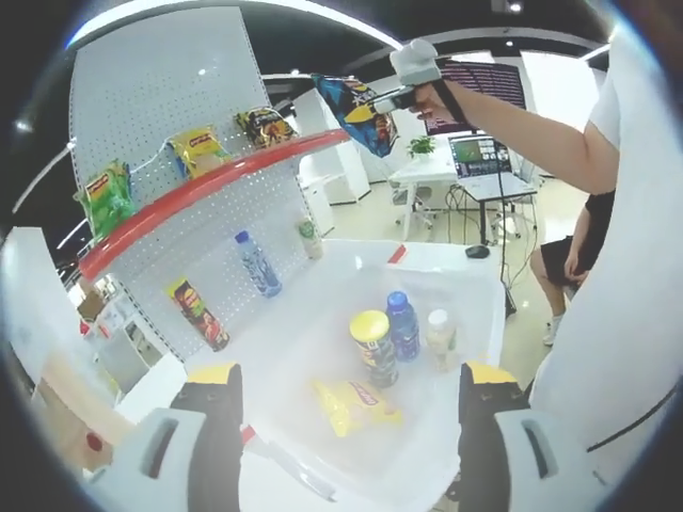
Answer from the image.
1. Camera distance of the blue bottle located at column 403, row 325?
About 42.8cm.
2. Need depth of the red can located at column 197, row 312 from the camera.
About 44.3cm.
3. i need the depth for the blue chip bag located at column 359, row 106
About 32.5cm.
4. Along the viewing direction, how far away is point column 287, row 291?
About 65.1cm.
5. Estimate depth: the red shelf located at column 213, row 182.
About 30.6cm.
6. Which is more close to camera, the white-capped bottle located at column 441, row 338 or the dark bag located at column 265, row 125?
The white-capped bottle.
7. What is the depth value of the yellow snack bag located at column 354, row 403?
About 32.4cm.
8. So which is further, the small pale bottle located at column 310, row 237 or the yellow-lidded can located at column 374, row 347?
The small pale bottle.
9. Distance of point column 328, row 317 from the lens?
About 41.2cm.
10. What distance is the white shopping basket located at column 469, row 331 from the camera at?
About 40.9cm.
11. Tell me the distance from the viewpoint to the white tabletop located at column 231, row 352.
About 48.0cm.
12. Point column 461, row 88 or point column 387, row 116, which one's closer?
Point column 461, row 88.
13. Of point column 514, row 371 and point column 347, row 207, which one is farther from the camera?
Point column 347, row 207.
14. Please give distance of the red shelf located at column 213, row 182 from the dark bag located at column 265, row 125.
About 32.7cm.
